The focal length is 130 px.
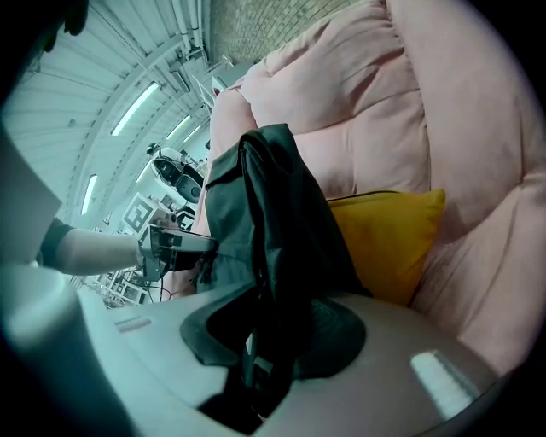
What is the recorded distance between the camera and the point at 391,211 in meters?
0.103

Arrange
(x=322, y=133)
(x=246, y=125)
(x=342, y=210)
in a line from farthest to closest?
(x=246, y=125)
(x=322, y=133)
(x=342, y=210)

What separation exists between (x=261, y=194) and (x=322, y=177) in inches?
7.01

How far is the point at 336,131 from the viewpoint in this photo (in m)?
0.187

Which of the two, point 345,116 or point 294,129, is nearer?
point 345,116

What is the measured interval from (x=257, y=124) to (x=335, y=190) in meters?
0.259

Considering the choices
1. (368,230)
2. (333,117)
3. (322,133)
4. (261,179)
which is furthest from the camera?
(322,133)

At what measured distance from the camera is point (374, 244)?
10.9 centimetres

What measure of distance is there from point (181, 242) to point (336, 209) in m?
0.251

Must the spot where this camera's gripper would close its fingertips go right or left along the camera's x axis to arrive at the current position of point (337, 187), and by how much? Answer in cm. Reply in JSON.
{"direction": "right", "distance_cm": 12.8}

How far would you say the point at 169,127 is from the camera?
316.8 cm

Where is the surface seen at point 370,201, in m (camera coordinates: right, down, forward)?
(0.109, -0.018, 0.122)

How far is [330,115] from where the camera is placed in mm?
171

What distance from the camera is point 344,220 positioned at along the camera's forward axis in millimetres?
139

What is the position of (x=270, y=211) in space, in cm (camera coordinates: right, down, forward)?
(-0.1, -0.5, 9.2)

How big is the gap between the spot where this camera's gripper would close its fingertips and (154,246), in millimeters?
218

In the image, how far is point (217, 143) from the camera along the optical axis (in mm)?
323

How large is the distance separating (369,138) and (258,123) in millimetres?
257

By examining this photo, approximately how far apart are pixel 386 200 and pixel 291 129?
0.225 m

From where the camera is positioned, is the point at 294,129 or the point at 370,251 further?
the point at 294,129

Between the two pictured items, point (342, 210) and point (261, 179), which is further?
point (342, 210)

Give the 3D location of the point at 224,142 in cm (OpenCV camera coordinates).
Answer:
(-13.1, -20.9, 31.5)

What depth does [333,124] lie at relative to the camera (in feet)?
0.605

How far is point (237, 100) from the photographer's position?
0.914 feet

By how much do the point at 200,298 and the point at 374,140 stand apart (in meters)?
0.261

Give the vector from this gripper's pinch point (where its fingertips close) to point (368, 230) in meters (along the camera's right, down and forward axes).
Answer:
(0.109, -0.040, 0.010)
